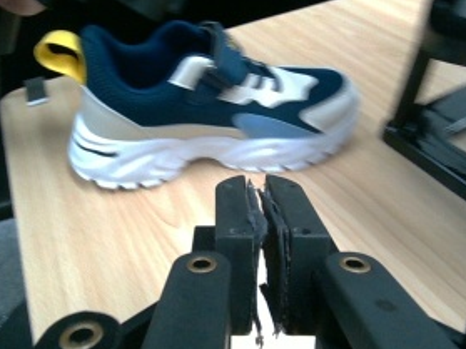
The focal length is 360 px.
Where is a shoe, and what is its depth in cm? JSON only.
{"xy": [184, 102], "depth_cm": 23.1}
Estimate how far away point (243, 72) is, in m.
0.24
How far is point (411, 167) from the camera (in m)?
0.27
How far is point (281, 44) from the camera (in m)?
0.42
